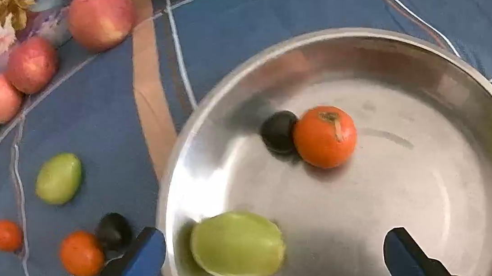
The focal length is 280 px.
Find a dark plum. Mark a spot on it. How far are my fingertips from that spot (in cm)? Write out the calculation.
Where the fingertips would meet: at (274, 229), depth: about 12.9 cm
Dark plum: at (279, 131), depth: about 16.6 cm
Forward = object depth - fingertip depth = 16.6 - 12.9 = 3.7 cm
Right of the fingertips: about 0.3 cm
Down from the fingertips: about -4.9 cm
Straight-line distance = sqrt(forward^2 + right^2 + down^2) = sqrt(3.7^2 + 0.3^2 + (-4.9)^2) = 6.1 cm
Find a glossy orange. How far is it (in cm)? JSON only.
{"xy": [325, 136], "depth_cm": 14.7}
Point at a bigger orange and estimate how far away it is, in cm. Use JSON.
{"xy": [81, 254], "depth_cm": 15.3}
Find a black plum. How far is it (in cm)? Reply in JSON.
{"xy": [114, 230], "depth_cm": 16.2}
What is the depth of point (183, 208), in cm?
15.4
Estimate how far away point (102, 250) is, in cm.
17.0
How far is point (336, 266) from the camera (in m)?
0.150
